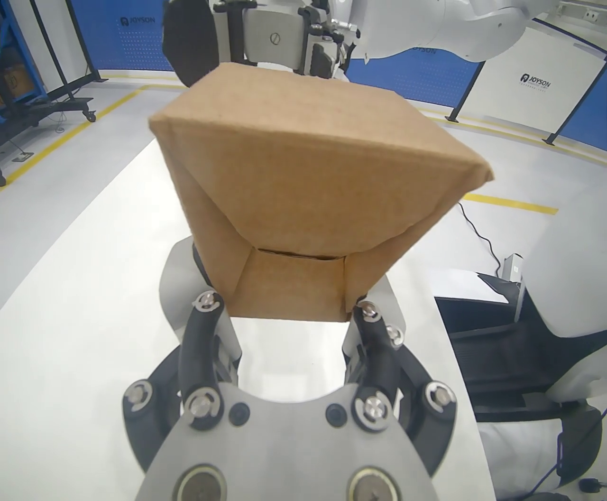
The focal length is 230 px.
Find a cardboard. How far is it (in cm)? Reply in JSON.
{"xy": [306, 183], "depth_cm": 5.4}
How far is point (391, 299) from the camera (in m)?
0.106
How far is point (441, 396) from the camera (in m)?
0.070
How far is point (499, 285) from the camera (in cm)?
70.1
